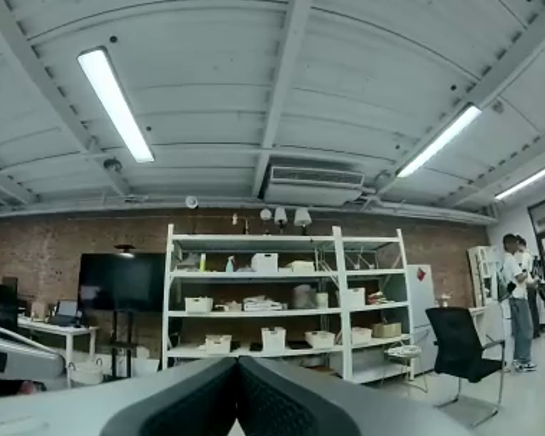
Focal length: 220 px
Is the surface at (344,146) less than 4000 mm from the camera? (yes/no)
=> yes
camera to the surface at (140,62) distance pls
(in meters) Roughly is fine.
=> The surface at (140,62) sits about 1.40 m away.
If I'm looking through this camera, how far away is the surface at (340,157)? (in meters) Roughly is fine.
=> Roughly 2.60 m from the viewpoint.
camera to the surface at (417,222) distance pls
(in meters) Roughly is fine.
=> I'd estimate 3.80 m.
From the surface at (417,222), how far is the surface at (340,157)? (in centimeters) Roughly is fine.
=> About 239 cm.
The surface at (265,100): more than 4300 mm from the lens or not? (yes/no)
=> no
